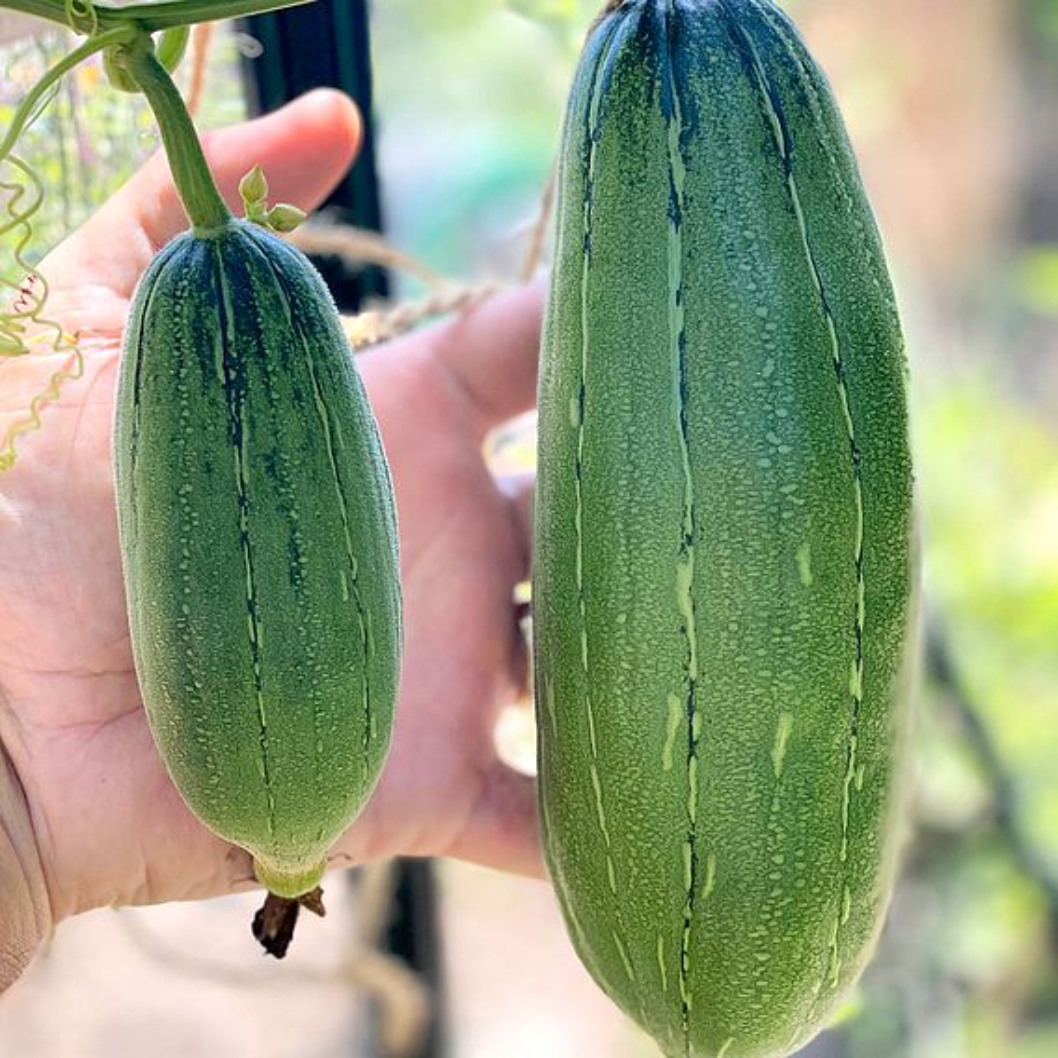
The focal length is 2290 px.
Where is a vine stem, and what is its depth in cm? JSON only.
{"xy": [177, 136], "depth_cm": 34.3}
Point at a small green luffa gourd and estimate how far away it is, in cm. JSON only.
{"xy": [250, 531], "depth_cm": 35.2}
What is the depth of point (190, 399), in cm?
35.3
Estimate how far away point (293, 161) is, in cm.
49.7
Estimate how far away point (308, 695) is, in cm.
35.7
